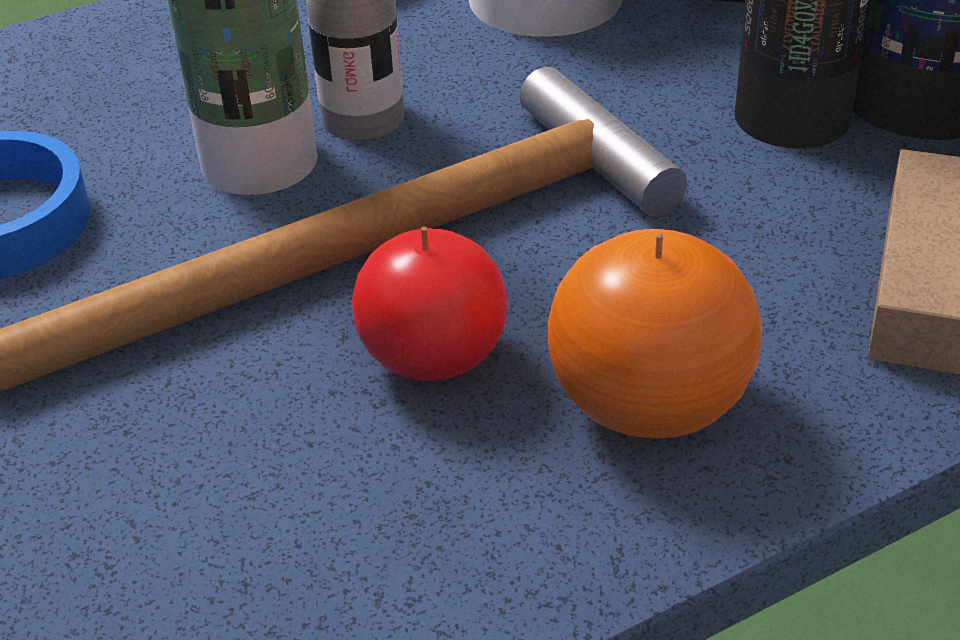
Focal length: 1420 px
What's the distance to the hammer at pixel <353, 230> from the camera position? No need to be exact.
651 mm
What's nearer the camera in this picture, the point at <279, 491> or the point at <859, 151>?
the point at <279, 491>
If I'm looking through this camera, how far away is the point at <642, 425>? No need to be exact.
541 mm
Camera-to-point at <224, 286> range? No need to be exact.
628 mm
From the camera, how far is the point at <131, 531>? No need to be exact.
546 mm
